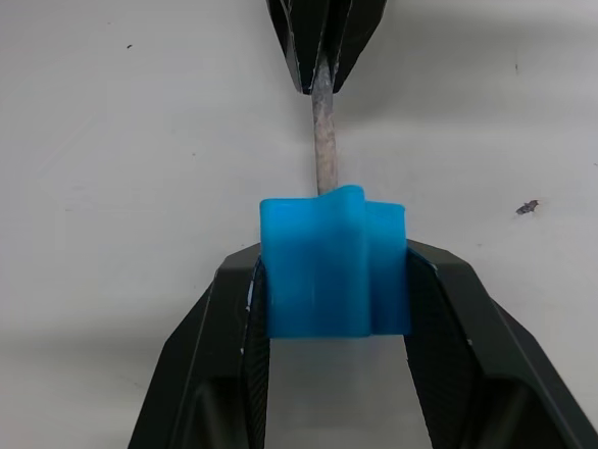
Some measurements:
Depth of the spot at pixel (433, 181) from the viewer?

11.0 centimeters

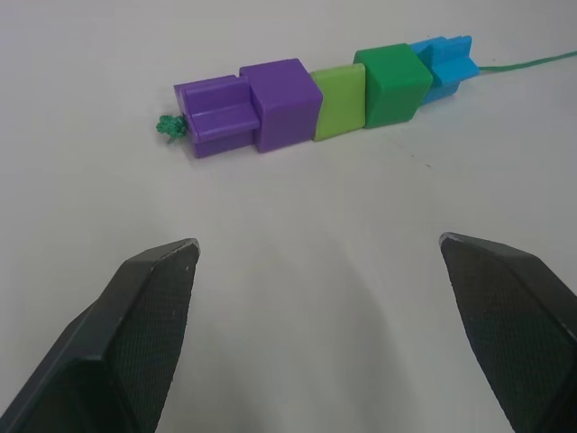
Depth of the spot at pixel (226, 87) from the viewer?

16.7 centimeters

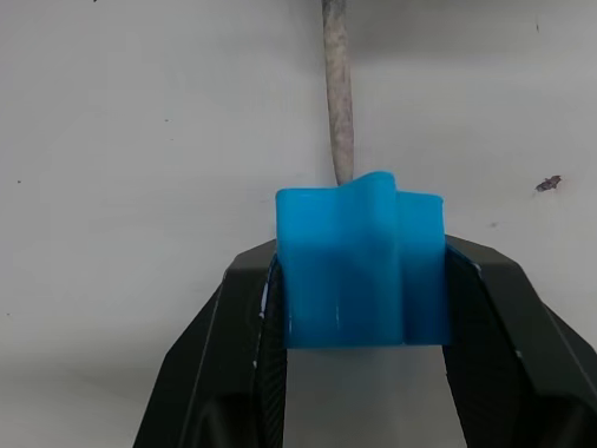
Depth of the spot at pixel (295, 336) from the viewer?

8.0 centimeters

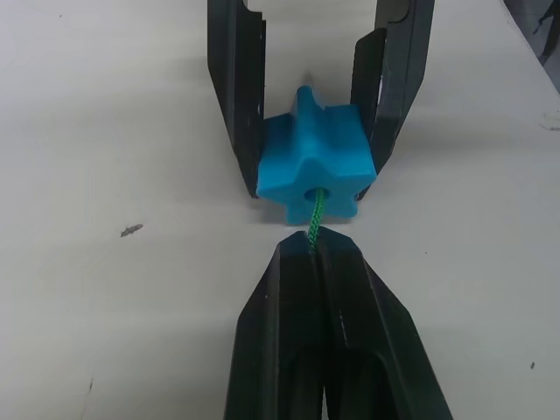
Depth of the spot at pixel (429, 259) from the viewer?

10.9 centimeters

